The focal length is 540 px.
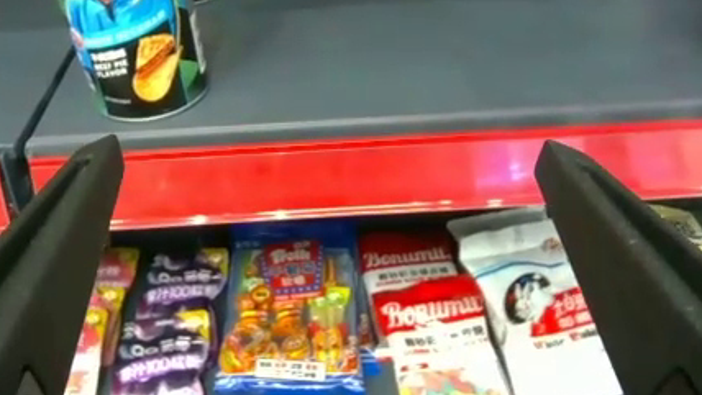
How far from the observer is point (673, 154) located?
0.287m

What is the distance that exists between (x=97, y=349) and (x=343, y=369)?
28.4cm

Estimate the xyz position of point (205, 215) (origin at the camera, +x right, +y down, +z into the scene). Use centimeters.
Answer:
(-7.5, 0.9, 27.1)

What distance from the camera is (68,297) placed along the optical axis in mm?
92

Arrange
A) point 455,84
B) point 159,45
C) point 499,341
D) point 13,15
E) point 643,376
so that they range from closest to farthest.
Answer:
point 643,376
point 159,45
point 455,84
point 13,15
point 499,341

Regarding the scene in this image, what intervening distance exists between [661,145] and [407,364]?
1.284ft

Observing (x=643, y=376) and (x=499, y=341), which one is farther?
(x=499, y=341)

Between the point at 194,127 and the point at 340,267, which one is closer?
the point at 194,127

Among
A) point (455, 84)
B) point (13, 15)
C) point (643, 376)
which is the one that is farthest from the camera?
point (13, 15)

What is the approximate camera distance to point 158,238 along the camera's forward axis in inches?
28.04

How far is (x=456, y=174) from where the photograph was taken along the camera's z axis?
278 millimetres

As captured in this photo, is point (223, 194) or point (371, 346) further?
point (371, 346)

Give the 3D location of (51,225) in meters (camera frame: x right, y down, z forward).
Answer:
(-0.055, 0.005, 0.093)

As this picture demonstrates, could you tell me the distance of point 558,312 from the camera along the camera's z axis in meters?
0.638

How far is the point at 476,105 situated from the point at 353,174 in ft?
0.242

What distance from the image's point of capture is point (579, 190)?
11.6 centimetres

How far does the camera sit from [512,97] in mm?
292

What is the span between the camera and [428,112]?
28.0 centimetres

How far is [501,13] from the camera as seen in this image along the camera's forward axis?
0.366m

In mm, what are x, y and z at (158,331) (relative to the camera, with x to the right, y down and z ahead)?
(-233, 163, 631)

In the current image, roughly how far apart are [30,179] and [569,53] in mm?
313

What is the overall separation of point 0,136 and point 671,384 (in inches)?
11.96

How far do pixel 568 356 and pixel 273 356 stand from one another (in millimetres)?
322
